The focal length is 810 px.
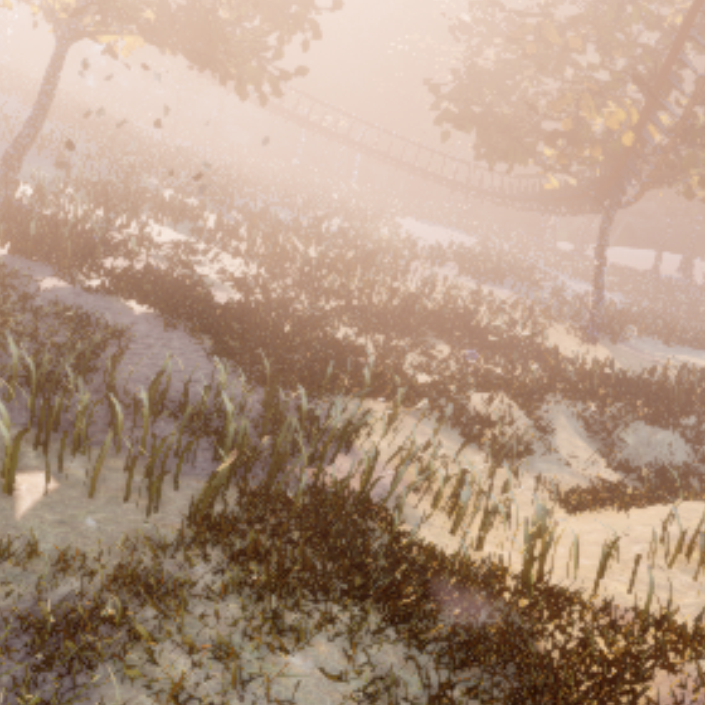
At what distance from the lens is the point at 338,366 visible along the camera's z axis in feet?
68.2

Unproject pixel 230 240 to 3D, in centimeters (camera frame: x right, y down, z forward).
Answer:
(-468, -436, 3269)

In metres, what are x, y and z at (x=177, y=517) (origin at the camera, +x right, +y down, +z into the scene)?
(-2.19, 2.12, 10.40)

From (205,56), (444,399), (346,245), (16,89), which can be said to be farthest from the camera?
(16,89)

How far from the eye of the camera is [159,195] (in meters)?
32.2

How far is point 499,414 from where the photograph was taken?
2087 centimetres

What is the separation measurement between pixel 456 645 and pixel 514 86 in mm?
28985

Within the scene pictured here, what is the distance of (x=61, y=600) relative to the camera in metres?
7.88

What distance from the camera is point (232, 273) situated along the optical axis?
1066 inches

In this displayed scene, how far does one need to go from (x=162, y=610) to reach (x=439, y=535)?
6458 millimetres

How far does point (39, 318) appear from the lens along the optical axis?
56.9 feet

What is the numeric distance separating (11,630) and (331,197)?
48751mm

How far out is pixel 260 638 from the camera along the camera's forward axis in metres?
8.00

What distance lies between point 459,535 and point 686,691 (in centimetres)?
524

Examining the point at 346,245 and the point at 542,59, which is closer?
the point at 542,59

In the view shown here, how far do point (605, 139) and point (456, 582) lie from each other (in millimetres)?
25201

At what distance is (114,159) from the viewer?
121 feet

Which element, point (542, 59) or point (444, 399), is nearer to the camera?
point (444, 399)

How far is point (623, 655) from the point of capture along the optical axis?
9.30 metres

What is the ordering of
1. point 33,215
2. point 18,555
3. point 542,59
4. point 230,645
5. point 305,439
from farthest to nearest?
point 542,59 → point 33,215 → point 305,439 → point 18,555 → point 230,645

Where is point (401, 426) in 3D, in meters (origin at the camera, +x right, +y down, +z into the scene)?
(1.18, 1.71, 18.20)

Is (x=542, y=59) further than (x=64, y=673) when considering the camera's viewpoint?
Yes

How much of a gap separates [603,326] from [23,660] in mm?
35344
